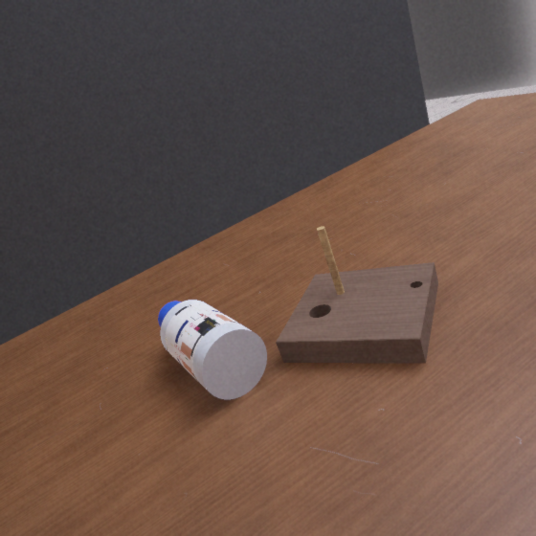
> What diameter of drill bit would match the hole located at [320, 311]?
2 centimeters.
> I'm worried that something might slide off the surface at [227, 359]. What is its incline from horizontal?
90°.
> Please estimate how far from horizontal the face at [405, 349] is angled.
90°.
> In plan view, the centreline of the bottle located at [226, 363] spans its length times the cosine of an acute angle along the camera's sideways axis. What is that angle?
56°.
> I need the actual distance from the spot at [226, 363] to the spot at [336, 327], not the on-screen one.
8 centimeters.
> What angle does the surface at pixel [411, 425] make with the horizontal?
0°.
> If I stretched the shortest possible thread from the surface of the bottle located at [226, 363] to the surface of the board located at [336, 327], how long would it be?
1 centimeter.
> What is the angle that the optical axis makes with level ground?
23°.
